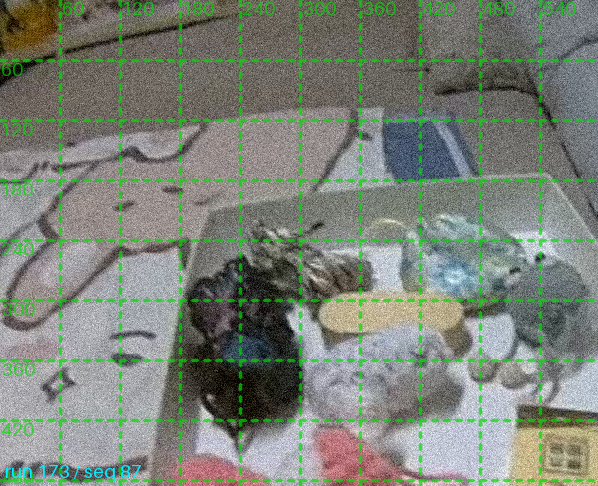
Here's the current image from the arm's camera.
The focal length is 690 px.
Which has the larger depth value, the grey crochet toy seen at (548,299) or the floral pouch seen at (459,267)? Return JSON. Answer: {"estimate": "floral pouch"}
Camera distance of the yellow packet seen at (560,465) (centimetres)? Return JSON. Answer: {"estimate_cm": 29.8}
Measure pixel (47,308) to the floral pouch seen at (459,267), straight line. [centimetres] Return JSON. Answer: {"estimate_cm": 33.1}
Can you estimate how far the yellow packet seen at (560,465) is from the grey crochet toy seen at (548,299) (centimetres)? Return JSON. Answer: {"estimate_cm": 12.1}
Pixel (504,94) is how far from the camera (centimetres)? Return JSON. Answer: {"estimate_cm": 85.0}
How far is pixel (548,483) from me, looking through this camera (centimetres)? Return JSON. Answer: {"estimate_cm": 29.1}
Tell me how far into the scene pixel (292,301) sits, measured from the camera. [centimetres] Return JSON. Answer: {"estimate_cm": 49.0}
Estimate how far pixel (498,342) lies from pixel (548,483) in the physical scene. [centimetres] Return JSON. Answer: {"estimate_cm": 13.9}
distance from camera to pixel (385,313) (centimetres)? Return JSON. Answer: {"estimate_cm": 42.6}
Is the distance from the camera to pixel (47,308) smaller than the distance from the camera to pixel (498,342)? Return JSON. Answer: {"estimate": false}
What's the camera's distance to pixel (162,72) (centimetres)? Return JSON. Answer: {"estimate_cm": 104.7}
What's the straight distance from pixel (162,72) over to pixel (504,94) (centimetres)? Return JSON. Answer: {"estimate_cm": 51.6}
